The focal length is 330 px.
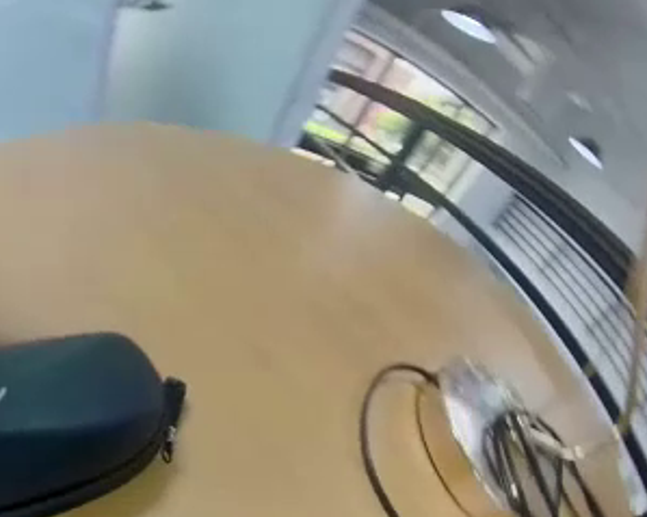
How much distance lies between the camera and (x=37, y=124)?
3.587ft

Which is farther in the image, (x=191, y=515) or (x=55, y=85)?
(x=55, y=85)

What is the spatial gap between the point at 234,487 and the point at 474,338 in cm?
35.4

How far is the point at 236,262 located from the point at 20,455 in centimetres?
22.8

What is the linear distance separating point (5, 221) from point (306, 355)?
262mm

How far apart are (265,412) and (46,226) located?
22.5cm

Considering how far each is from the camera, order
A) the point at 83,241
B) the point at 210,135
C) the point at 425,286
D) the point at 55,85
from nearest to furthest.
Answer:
the point at 83,241 < the point at 425,286 < the point at 210,135 < the point at 55,85

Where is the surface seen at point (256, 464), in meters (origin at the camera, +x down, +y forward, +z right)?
(0.102, 0.141, -0.029)

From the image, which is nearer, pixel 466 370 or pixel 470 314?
pixel 466 370

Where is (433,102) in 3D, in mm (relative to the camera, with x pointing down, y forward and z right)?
(-2268, 5041, 1649)

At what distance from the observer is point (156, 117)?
1.602m

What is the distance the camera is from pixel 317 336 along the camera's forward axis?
9.78 inches

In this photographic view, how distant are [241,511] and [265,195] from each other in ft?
1.211

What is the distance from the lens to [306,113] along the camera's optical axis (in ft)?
5.951

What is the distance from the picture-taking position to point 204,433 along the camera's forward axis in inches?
5.48

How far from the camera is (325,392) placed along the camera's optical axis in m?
0.206

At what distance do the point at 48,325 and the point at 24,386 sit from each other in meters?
0.094

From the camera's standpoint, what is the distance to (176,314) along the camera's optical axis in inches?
7.74

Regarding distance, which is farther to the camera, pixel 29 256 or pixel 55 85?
pixel 55 85

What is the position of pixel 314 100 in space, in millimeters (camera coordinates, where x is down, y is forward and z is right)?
(-824, 1787, -12)

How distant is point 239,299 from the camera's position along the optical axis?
0.783 ft

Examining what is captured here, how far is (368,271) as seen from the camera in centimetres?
38.7

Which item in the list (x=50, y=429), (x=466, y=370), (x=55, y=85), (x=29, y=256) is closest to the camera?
(x=50, y=429)
